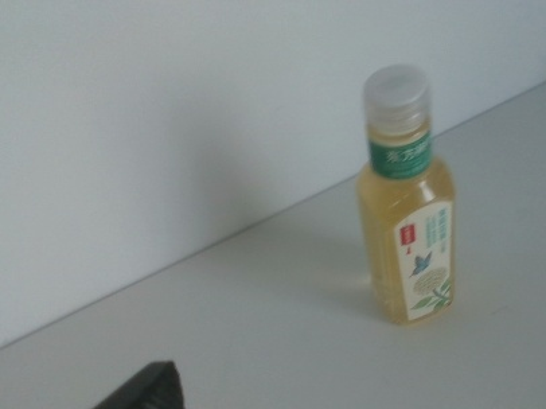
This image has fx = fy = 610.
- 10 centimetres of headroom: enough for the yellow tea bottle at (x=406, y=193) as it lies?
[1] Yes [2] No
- [2] No
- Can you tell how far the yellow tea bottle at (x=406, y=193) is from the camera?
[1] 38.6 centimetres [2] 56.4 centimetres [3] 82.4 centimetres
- [1] 38.6 centimetres
